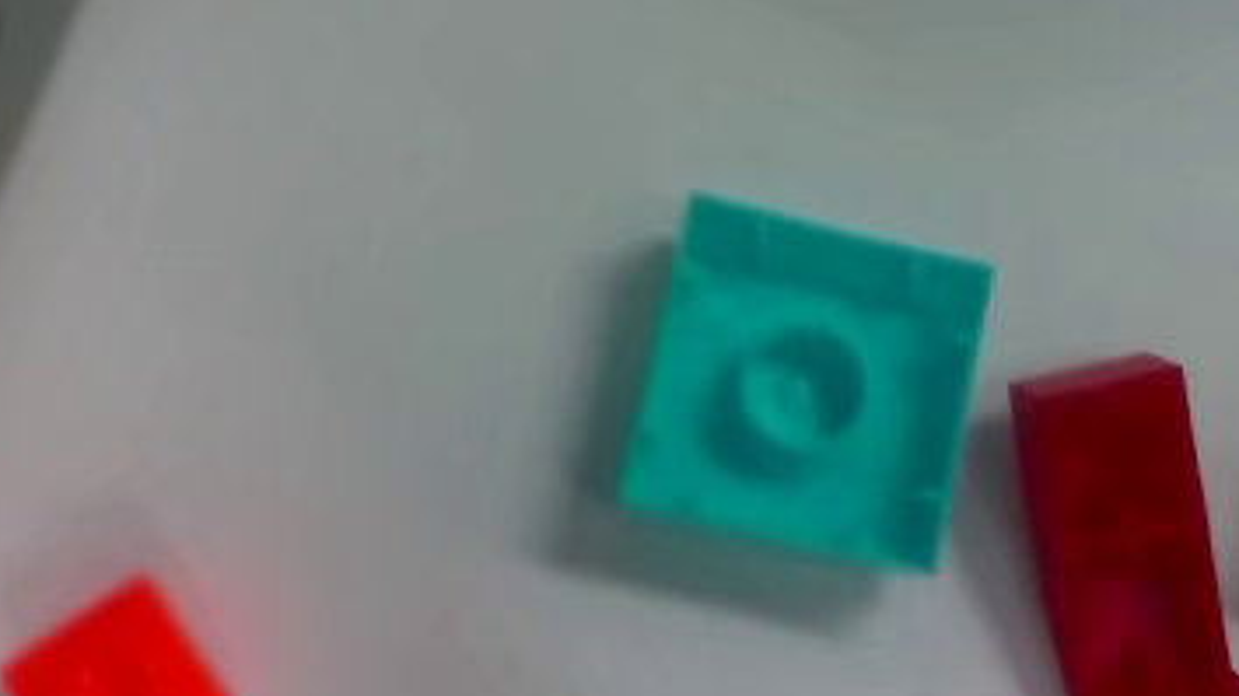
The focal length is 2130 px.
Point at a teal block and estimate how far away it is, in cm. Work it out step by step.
Location: (806, 393)
Opposite edges: (656, 349), (965, 426)
Apparent size = √((965 - 656)² + (426 - 349)²) = 318 px
Real size ≈ 3.1 cm
Depth = focal length · real size / apparent size = 2130 · 3.1 / 318 = 20.8 cm
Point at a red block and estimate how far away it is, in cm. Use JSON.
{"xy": [117, 690], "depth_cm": 19.6}
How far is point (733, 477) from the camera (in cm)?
20.7
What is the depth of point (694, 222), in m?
0.209
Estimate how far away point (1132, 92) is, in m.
0.227
